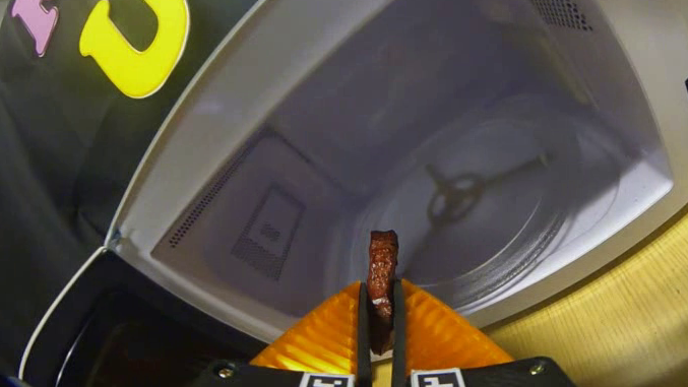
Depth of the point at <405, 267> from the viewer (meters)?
Somewhere near 0.26 meters.

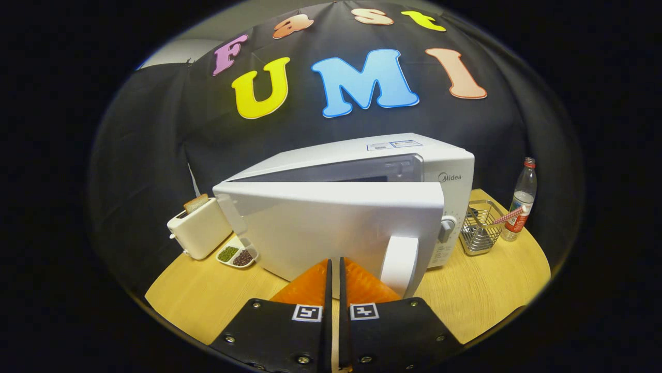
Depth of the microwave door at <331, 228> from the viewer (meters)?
Somewhere near 0.14 meters.

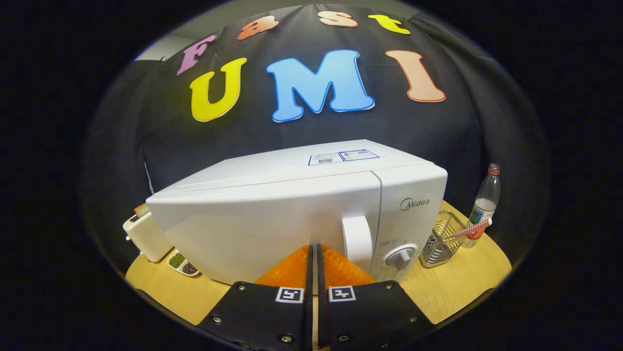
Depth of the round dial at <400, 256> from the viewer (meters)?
Somewhere near 0.14 meters.

